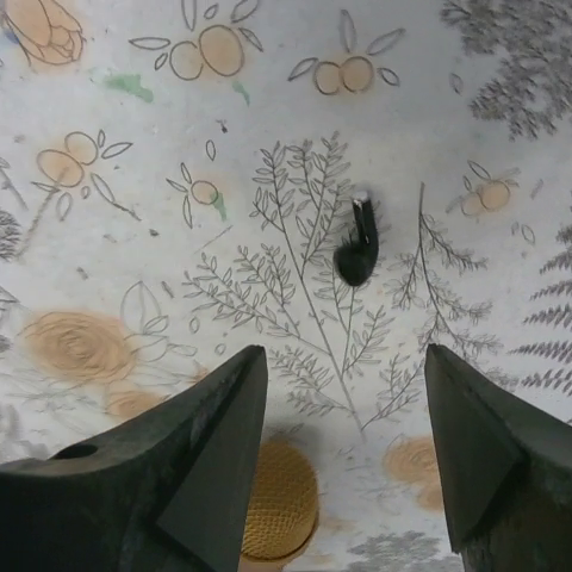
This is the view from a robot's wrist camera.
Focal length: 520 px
Relative to the jaws, the side-to-side position of the black earbud at x=355, y=256 is 0.003 m to the right.
Counting only the direction the gripper points, the black earbud at x=355, y=256 is ahead of the jaw tips by 0.039 m.
